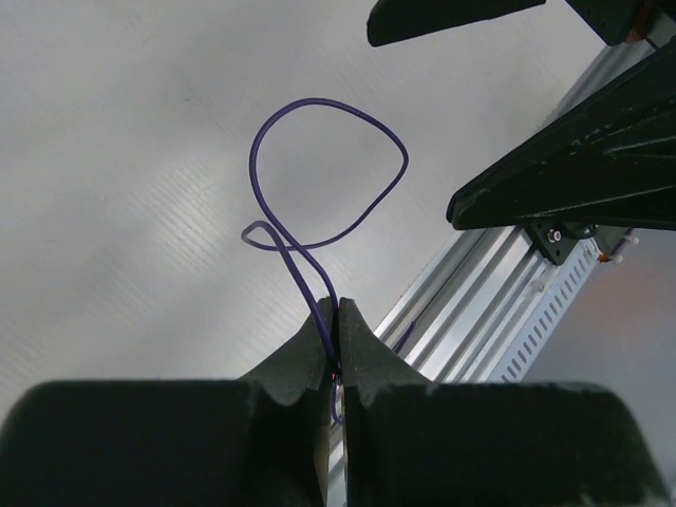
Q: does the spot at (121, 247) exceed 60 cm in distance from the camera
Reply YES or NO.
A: NO
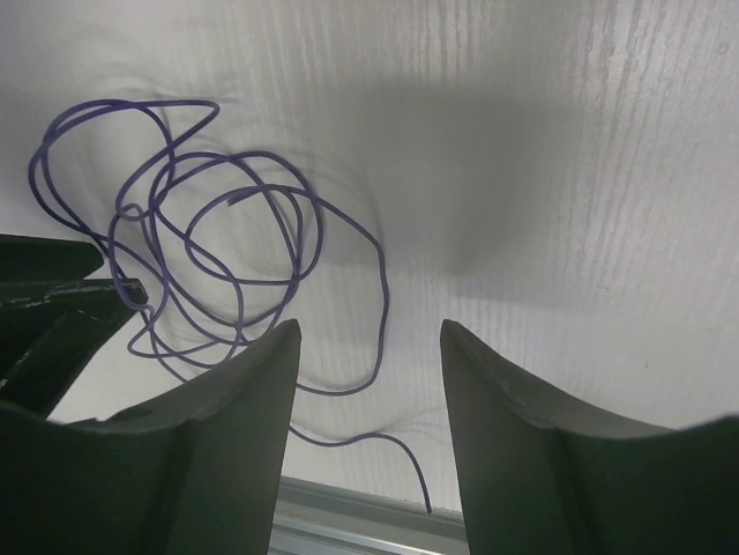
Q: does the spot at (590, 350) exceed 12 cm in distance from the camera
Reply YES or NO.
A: YES
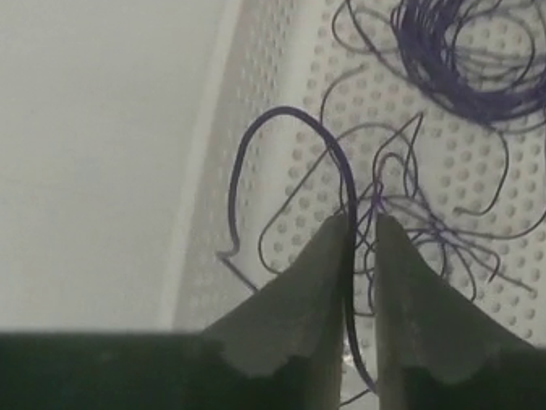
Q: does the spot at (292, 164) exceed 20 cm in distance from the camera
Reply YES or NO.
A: YES
